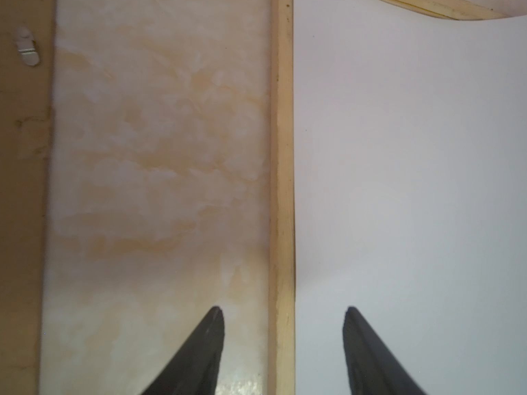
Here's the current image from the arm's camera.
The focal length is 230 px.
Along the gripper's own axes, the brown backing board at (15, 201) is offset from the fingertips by 15 centimetres left, 2 centimetres up and 5 centimetres forward.
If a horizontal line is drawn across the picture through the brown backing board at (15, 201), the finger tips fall below it.
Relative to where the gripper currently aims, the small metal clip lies 15 centimetres left and 10 centimetres up.
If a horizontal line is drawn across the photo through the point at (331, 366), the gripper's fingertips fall above it.
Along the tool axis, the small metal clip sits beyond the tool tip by 10 centimetres.
